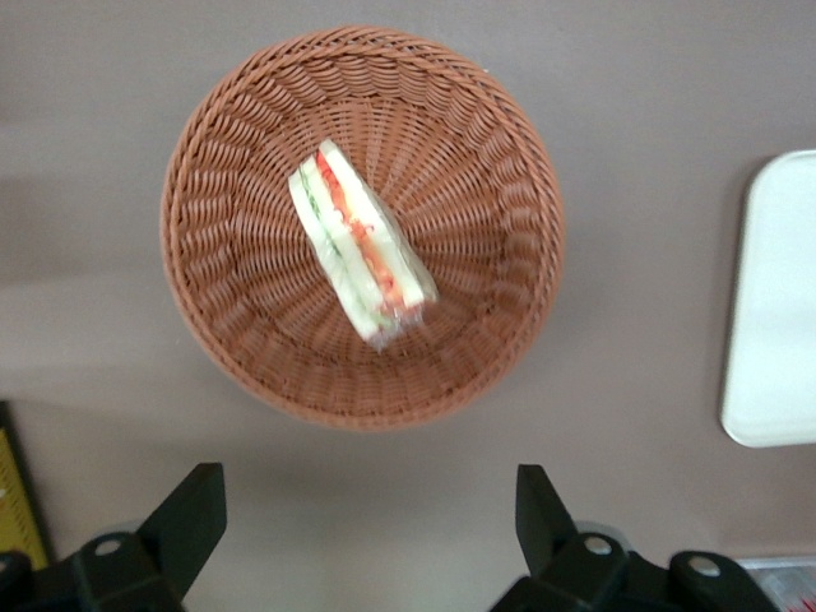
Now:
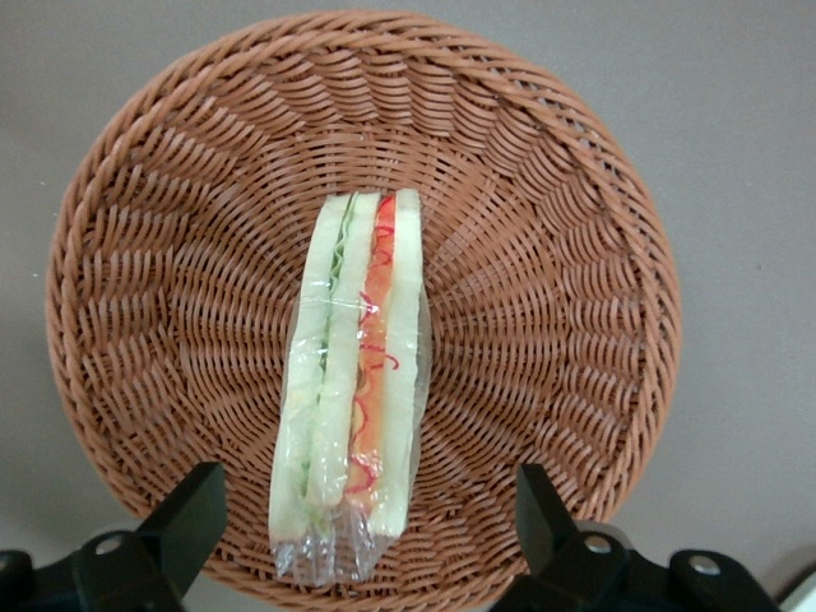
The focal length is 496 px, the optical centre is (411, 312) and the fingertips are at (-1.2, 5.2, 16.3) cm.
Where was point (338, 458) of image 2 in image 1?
[371, 285]
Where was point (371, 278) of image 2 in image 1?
[333, 197]
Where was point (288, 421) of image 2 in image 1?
[338, 287]
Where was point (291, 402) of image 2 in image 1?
[333, 279]
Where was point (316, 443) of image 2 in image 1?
[357, 285]
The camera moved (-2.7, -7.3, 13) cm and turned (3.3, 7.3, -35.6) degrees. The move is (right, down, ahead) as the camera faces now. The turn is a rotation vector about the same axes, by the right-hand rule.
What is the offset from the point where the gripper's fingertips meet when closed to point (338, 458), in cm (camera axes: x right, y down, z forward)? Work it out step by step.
In image 1: (371, 285)
Lens distortion: small
Without the rotation = (371, 285) rotated by (-3.3, -7.3, 35.6) degrees = (326, 274)
Shift in y = 274 - 458 = -184 px
Pixels from centre = 274 - 312 = -38 px
Depth = (focal length * move down - pixels from centre * move ahead) / shift = (496 * (-7.3) - (-38) * 13) / (-184) = (-3620.8 - (-494)) / (-184) = -3126.8 / (-184) = 17.0 cm
Right of the camera = (x - centre x) * depth / focal length = (338 - 411) * 17.0 / 496 = -2.5 cm
Down from the camera = (y - centre y) * depth / focal length = (458 - 312) * 17.0 / 496 = 5.0 cm
From the fingertips = (right, down, depth) - fingertips = (-2.5, 5.0, 17.0) - (-1.2, 5.2, 16.3) = (-1.3, -0.2, 0.7) cm
Is that point where the fingertips would close? maybe
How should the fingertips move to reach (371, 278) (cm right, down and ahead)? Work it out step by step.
In image 1: (333, 197)
Lens distortion: small
Without the rotation = (333, 197) rotated by (-3.3, -7.3, 35.6) degrees = (347, 180)
Shift in y = 180 - 278 = -98 px
Pixels from centre = 180 - 312 = -132 px
Depth = (focal length * move down - pixels from centre * move ahead) / shift = (496 * (-7.3) - (-132) * 13) / (-98) = (-3620.8 - (-1716)) / (-98) = -1904.8 / (-98) = 19.4 cm
Right of the camera = (x - centre x) * depth / focal length = (371 - 411) * 19.4 / 496 = -1.6 cm
Down from the camera = (y - centre y) * depth / focal length = (278 - 312) * 19.4 / 496 = -1.3 cm
From the fingertips = (right, down, depth) - fingertips = (-1.6, -1.3, 19.4) - (-1.2, 5.2, 16.3) = (-0.4, -6.5, 3.1) cm
Is that point where the fingertips would close? no
